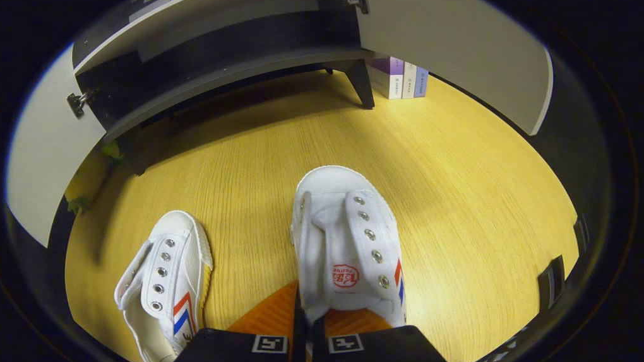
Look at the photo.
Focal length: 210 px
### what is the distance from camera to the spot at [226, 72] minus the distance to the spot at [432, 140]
-1.8 inches

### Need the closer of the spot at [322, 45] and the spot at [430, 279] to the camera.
the spot at [430, 279]

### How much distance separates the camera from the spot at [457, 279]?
5.4 inches

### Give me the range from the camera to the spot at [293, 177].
9.3 inches

